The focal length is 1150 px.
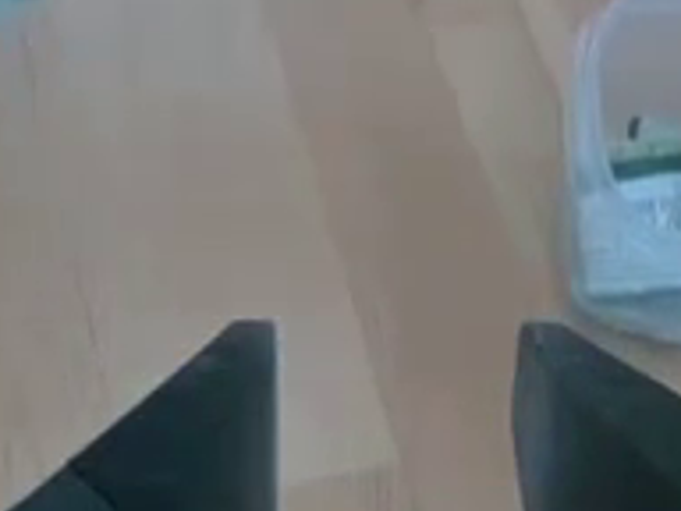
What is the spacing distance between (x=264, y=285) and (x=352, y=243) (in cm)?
2.8

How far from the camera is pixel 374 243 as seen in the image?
0.314 metres

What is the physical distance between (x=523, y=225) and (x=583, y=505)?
0.777 ft

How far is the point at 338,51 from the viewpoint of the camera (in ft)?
1.138

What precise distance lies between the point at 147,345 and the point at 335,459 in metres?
0.055

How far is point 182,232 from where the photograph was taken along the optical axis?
0.308 metres

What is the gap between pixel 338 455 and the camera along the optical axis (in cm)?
28.2

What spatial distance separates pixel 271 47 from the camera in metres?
0.344

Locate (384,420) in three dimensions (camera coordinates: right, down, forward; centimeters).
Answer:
(1.1, 4.1, 28.8)

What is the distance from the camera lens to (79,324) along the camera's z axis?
290 millimetres

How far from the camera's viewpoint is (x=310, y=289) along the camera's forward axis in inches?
11.96

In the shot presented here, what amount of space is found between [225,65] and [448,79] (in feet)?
0.220

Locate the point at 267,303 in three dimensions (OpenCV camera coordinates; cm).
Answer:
(-1.9, 1.2, 30.0)

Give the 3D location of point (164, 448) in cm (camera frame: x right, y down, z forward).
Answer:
(-1.2, 1.3, 7.6)

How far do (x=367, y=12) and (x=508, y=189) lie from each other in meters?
0.075

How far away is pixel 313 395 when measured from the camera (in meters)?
0.288

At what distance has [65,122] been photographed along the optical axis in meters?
0.321
